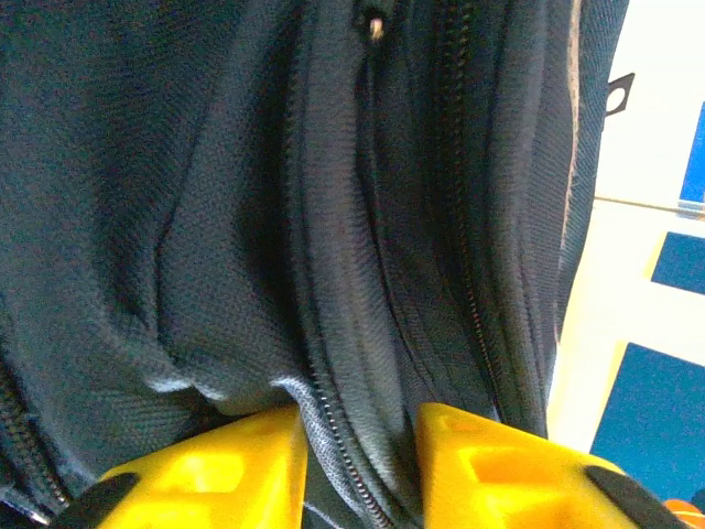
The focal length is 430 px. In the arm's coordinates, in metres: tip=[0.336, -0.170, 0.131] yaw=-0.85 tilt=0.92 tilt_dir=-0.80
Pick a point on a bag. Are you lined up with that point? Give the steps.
Bag: at (272, 203)
Going straight down, the gripper lands at: (360, 425)
Error right in the image ≈ -0.007 m
Error up in the image ≈ 0.048 m
Image right, in the arm's axes = (cos(yaw), sin(yaw)) = (cos(-0.85), sin(-0.85)) = (0.660, -0.751)
Image up, in the arm's axes = (-sin(yaw), cos(yaw)) = (0.751, 0.660)
Move = error right · image right + error up · image up = -0.007 · (0.660, -0.751) + 0.048 · (0.751, 0.660) = (0.031, 0.037) m
New position = tip + move = (0.336, -0.170) + (0.031, 0.037) = (0.367, -0.133) m
Distance to move = √(0.031² + 0.037²) = 0.048 m
Lined up (within 0.02 m)? 0.048 ≥ 0.02, so no
